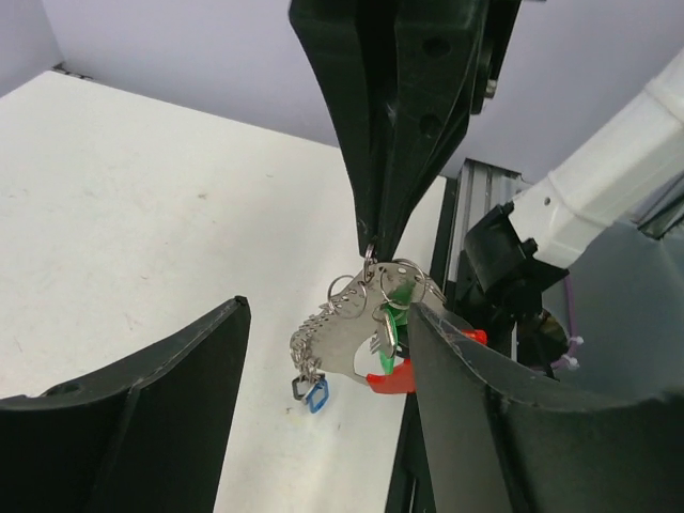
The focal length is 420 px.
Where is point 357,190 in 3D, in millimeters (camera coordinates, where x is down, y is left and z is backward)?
(-30, -8, -180)

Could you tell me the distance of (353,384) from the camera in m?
0.42

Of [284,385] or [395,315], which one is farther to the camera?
[284,385]

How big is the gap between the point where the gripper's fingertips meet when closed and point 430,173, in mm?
90

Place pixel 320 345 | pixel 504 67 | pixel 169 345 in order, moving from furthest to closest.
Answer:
pixel 504 67 → pixel 320 345 → pixel 169 345

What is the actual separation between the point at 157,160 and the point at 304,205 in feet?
0.73

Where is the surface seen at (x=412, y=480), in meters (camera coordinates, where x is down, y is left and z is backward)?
(0.198, -0.065, -0.377)

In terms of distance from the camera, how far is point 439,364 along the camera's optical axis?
97 mm

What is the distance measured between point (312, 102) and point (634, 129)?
496 mm

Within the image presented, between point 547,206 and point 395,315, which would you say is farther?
point 547,206

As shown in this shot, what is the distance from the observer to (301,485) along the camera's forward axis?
36.1 cm

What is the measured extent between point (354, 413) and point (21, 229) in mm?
442

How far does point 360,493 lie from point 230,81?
0.64 metres

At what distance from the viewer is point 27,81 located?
69.5cm

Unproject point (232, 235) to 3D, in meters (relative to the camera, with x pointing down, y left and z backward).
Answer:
(-0.032, 0.135, -0.528)

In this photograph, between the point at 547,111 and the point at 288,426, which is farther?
the point at 547,111

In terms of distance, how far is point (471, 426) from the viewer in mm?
73

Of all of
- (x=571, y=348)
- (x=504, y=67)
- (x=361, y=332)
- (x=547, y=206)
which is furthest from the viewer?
(x=504, y=67)

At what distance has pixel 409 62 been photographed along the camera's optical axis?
0.412 feet

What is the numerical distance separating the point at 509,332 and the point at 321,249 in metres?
0.24

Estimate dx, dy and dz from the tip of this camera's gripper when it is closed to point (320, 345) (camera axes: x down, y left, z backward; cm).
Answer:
(3.8, 0.8, -12.7)

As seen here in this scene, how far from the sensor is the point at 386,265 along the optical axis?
201mm

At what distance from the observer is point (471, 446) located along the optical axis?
0.07 metres

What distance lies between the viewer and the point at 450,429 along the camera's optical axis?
0.09 meters

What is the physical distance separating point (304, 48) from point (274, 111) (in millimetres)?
620

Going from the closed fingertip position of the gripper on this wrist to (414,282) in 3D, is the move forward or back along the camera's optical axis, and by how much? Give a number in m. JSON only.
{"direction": "forward", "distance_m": 0.055}

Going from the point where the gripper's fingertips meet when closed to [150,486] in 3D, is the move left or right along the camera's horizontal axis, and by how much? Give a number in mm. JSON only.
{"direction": "left", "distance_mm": 29}
